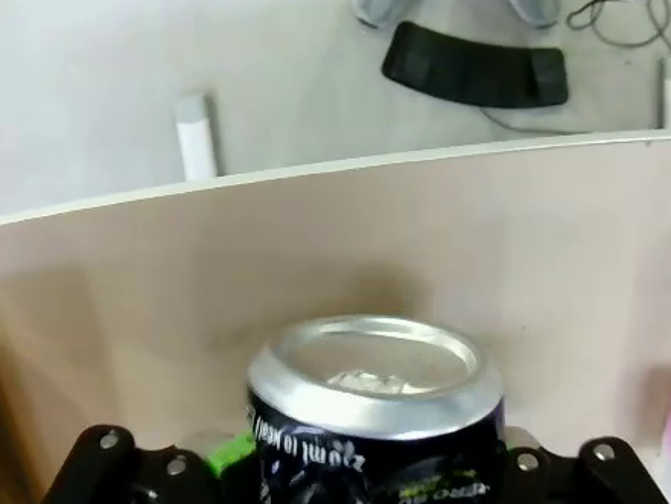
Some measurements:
Operator: i need the depth for the spot at (370,434)
Report lengths in centimeters. Tell me briefly.
Robot: Depth: 9 cm.
Operator: Guess how far the dark can located at (376,466) is from the lens. Report lengths in centimeters. Answer in a sentence.
Robot: The dark can located at (376,466) sits about 9 cm away.
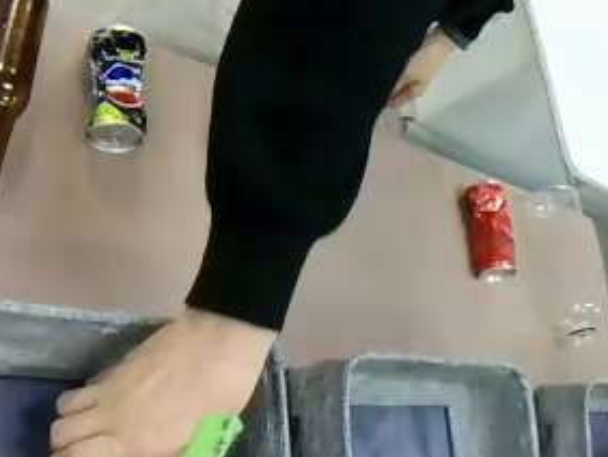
Operator: i need the depth for the dark can located at (113,91)
Report lengths in centimeters. Tell me briefly.
Robot: Depth: 64 cm.
Operator: Guess how far the red can located at (490,229) is from the lens. Report lengths in centimeters. Answer in a sentence.
Robot: The red can located at (490,229) sits about 92 cm away.
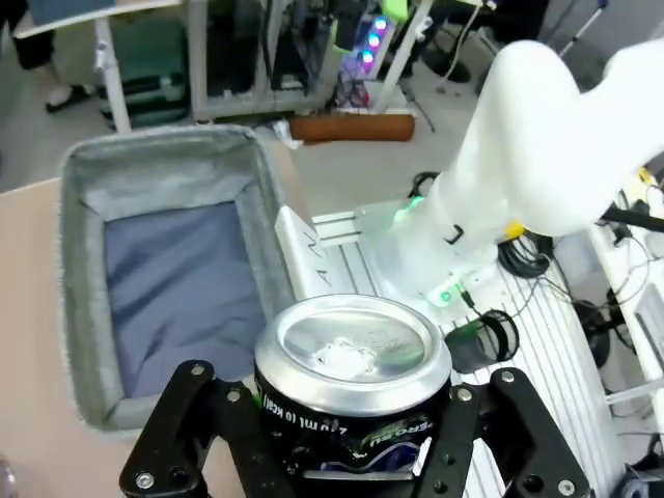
Operator: i need the depth for the can located at (353,354)
Report lengths in centimeters. Tell me briefly.
Robot: Depth: 12 cm.
Operator: Guess how far the spot at (293,125) is from the lens. Report lengths in centimeters. Answer in a sentence.
Robot: The spot at (293,125) sits about 151 cm away.
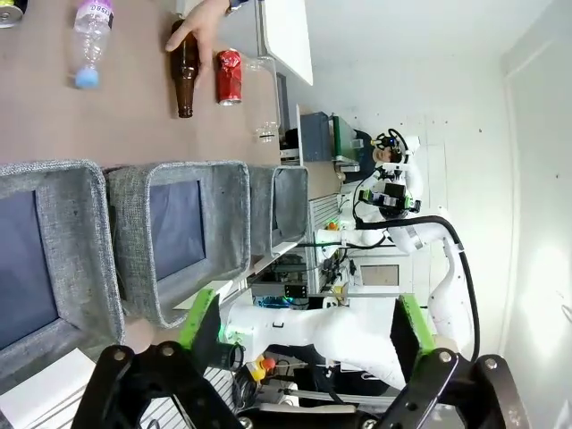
Operator: i need the depth for the spot at (155,130)
Report lengths in centimeters. Tell me briefly.
Robot: Depth: 46 cm.
Operator: Guess how far the spot at (81,368) is from the lens. Report lengths in centimeters. Answer in a sentence.
Robot: The spot at (81,368) sits about 26 cm away.
